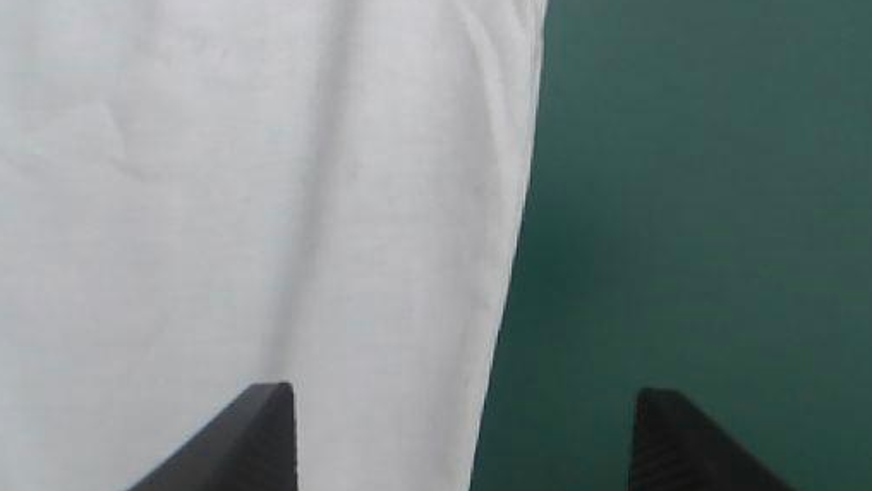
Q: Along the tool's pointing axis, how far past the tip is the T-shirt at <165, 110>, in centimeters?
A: ~11 cm
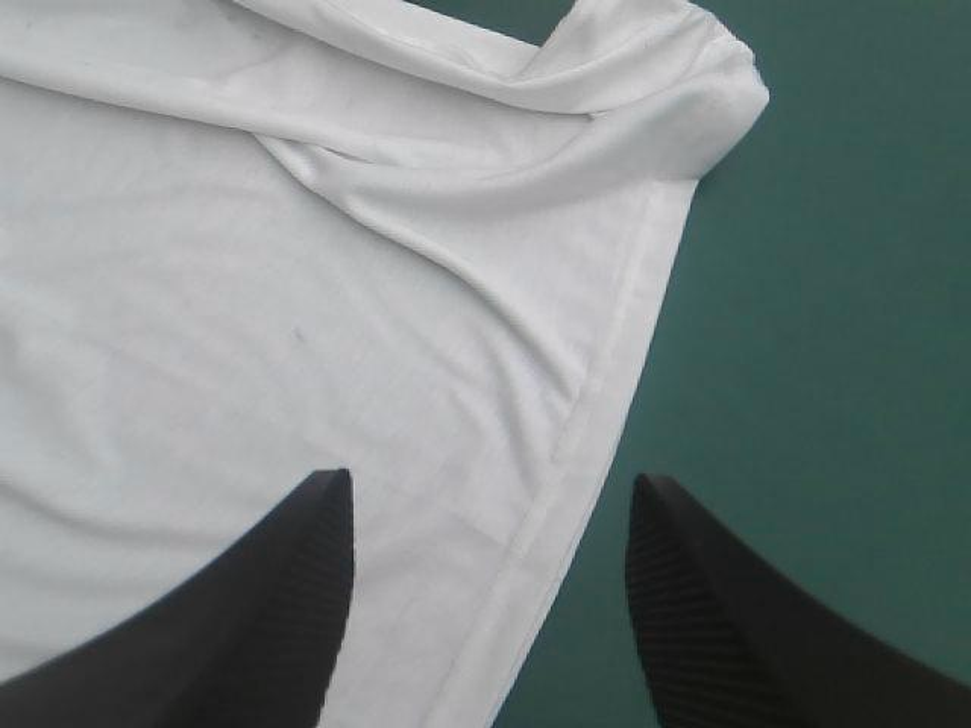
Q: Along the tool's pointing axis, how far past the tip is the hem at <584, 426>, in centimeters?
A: ~18 cm
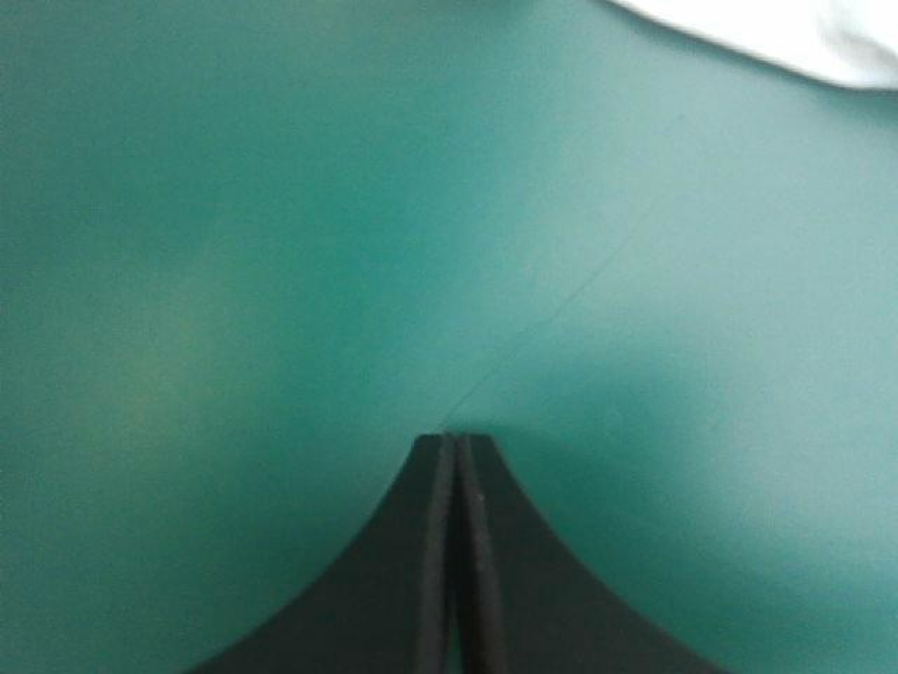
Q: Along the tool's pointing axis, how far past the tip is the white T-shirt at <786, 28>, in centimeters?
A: ~2 cm
